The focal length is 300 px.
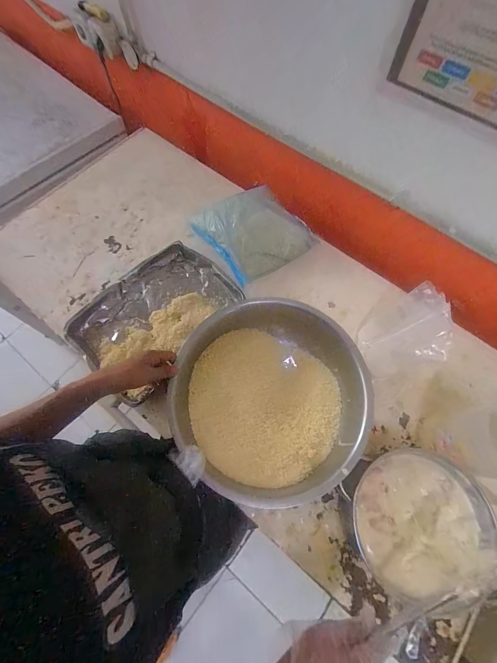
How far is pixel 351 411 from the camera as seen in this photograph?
0.61m

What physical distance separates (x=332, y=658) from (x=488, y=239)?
2.623 feet

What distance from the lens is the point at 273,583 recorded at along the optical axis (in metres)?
1.21

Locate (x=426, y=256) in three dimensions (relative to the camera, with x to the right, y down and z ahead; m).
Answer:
(0.493, -0.207, 0.829)

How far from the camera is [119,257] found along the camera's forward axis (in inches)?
33.25

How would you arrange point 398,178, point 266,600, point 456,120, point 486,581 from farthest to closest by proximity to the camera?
point 266,600, point 398,178, point 456,120, point 486,581

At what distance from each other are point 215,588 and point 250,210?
1480 millimetres

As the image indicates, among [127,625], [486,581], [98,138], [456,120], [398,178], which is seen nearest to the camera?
[127,625]

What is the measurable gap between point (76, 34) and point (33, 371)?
161.1 centimetres

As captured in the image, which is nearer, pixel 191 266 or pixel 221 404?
pixel 221 404

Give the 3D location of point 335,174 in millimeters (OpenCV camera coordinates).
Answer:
(227, -407, 775)

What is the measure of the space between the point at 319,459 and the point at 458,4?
76.7cm

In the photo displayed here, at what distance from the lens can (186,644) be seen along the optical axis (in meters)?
1.14

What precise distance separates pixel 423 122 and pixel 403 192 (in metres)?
0.14

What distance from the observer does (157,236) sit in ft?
2.78

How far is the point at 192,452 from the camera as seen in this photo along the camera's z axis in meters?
0.52

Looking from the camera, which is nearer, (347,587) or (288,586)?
(347,587)

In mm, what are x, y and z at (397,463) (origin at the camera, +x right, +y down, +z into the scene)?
(280, 248, 560)

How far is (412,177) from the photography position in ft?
2.18

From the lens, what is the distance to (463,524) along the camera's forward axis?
52.2cm

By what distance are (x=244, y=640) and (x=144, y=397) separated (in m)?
1.11

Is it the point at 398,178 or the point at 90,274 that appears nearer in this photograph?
the point at 398,178

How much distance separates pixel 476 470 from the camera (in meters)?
0.52
